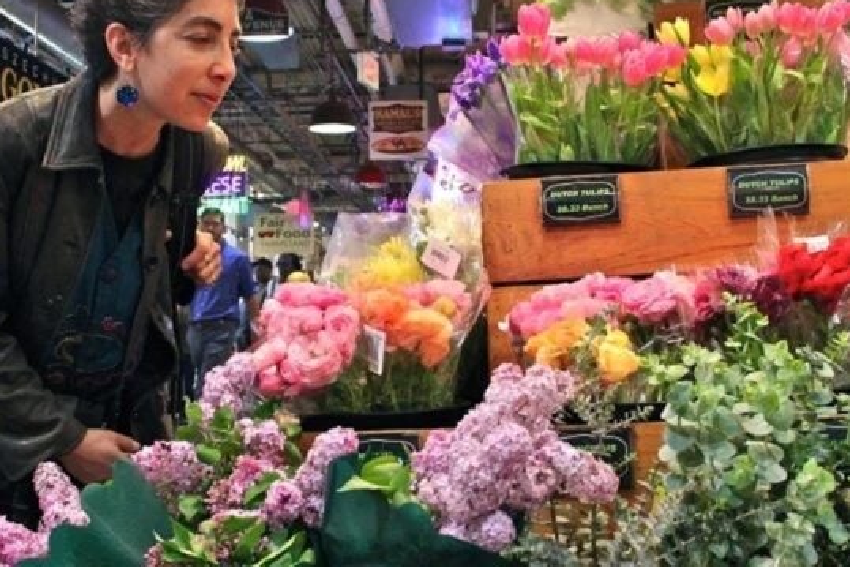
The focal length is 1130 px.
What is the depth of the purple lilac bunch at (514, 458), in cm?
81.5
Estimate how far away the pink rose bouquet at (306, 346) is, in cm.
135.8
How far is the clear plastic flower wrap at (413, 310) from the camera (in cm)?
148.4
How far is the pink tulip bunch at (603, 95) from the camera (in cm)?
167.2
